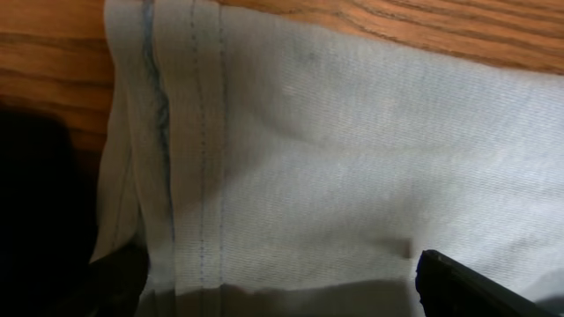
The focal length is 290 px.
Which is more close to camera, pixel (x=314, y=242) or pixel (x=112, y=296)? pixel (x=112, y=296)
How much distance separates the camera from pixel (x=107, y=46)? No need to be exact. around 0.09 m
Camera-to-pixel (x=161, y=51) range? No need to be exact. around 0.08 m
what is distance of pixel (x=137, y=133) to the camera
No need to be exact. around 0.09 m
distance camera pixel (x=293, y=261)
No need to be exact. around 0.10 m
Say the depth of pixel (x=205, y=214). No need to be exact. around 0.09 m
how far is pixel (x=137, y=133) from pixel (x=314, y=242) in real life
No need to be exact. around 0.07 m
